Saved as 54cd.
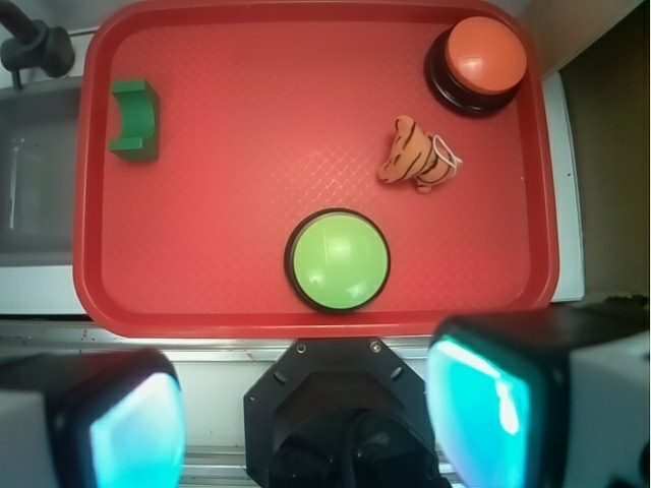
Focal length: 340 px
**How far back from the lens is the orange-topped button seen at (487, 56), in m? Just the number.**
0.269

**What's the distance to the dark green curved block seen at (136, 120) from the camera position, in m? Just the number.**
0.282

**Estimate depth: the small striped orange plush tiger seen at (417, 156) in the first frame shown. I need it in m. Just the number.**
0.252

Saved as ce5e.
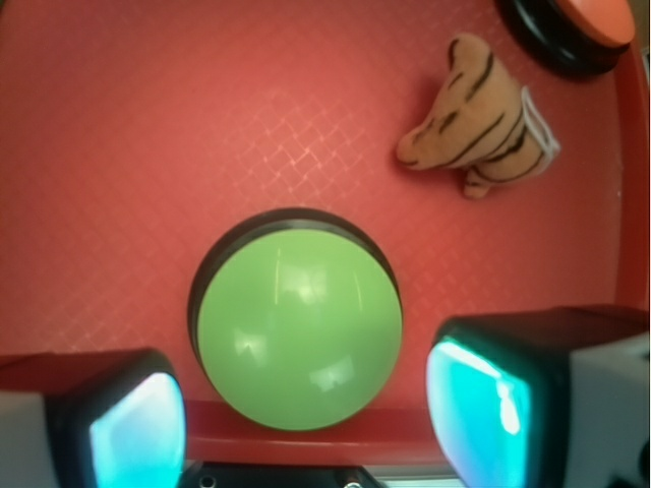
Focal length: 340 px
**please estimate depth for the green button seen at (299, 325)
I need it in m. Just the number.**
0.113

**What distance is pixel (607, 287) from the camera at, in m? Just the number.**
0.167

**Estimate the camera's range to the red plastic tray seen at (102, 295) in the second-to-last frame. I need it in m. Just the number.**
0.278

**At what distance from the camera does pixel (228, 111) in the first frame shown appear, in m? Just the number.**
0.292

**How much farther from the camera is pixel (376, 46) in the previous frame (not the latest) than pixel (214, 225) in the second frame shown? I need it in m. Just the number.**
0.155

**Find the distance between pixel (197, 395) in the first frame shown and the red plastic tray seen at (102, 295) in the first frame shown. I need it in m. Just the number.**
0.118

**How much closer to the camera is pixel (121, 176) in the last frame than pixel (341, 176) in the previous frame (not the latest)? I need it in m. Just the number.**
0.153

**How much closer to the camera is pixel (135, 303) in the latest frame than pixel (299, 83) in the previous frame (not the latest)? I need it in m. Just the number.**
0.155

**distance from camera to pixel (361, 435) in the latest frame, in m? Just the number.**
0.142

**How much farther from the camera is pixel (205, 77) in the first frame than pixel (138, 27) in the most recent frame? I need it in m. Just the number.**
0.158

